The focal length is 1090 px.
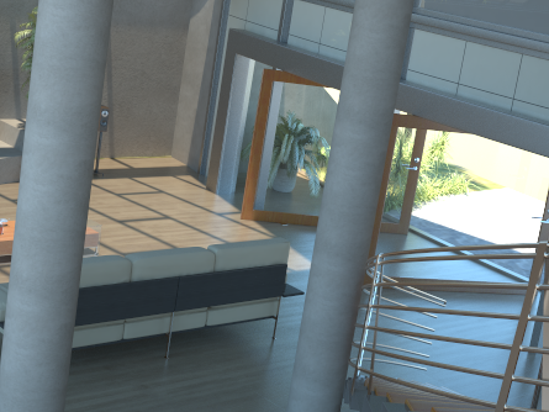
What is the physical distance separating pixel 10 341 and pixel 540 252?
127 inches

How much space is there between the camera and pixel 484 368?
10.4 m

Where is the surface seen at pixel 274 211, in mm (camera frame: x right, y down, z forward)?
(0, 70, 14211)

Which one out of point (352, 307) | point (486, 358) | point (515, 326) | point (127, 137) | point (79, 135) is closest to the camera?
point (79, 135)

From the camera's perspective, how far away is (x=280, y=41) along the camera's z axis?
14159 mm

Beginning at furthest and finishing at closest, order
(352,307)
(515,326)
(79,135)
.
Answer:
(515,326) > (352,307) > (79,135)

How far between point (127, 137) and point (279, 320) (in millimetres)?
6453

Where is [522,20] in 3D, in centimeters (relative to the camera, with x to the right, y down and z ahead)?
(249, -186, 1093)

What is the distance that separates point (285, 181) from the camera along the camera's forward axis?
14129 mm

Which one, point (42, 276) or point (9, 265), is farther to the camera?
point (9, 265)

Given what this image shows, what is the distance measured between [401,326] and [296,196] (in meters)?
3.50

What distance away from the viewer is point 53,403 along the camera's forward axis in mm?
6088

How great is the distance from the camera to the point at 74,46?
5.53 metres

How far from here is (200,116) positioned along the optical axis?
16.3m

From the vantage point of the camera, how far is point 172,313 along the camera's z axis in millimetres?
9345

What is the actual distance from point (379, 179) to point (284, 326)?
3.58 m

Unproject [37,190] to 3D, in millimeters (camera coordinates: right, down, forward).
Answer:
(-1240, -81, 5722)

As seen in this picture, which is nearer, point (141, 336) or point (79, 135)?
point (79, 135)

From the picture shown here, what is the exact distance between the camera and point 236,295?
9.75 meters

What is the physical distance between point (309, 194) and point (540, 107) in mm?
4155

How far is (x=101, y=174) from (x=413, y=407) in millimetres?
10681

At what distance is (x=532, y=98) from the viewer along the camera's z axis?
35.7 ft
